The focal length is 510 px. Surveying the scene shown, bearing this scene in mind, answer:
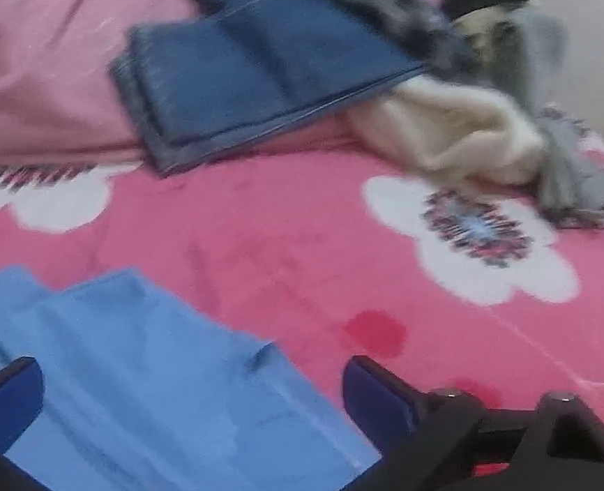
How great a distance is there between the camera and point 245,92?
1.696 feet

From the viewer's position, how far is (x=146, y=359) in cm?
30.6

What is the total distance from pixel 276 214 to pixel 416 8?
0.312 meters

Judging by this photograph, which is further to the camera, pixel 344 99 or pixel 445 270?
pixel 344 99

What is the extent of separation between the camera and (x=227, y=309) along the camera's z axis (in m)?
0.362

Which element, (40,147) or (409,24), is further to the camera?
(409,24)

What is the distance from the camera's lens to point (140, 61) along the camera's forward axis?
0.454 metres

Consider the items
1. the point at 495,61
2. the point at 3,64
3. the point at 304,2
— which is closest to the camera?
the point at 3,64

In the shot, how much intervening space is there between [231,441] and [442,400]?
0.688 ft

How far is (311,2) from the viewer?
21.12 inches

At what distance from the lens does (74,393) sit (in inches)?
10.66

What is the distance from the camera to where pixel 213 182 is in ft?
1.585

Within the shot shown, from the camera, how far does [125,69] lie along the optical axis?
0.455 metres

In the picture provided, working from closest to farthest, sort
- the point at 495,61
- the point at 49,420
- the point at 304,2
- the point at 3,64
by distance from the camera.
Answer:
the point at 49,420, the point at 3,64, the point at 304,2, the point at 495,61

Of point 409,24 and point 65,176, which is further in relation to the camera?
point 409,24

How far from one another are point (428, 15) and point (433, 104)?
4.36 inches

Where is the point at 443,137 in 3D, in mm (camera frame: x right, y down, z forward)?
(165, -120, 573)

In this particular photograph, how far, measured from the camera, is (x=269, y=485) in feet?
0.854

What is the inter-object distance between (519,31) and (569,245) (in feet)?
0.932

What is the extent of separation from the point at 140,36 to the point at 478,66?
394 mm

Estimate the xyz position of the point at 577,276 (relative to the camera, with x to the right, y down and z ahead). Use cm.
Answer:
(30.7, 3.4, 51.6)

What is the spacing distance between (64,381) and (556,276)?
1.556 feet

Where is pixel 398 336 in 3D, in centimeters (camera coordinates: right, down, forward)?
(7.4, 6.8, 38.5)
